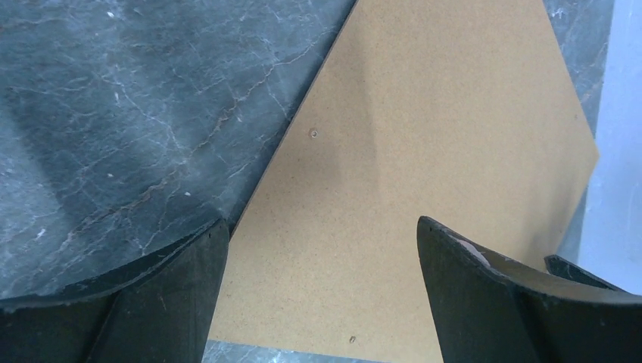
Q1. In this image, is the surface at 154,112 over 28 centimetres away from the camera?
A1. no

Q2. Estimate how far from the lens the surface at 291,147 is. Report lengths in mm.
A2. Estimated at 160 millimetres.

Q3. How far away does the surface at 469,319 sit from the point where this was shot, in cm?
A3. Depth: 9.4 centimetres.

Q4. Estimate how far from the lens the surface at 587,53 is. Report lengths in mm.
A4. About 326 millimetres from the camera.

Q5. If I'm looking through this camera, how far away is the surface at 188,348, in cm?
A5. It's 10.1 centimetres away.

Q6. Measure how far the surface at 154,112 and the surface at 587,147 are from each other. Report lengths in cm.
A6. Roughly 45.8 centimetres.

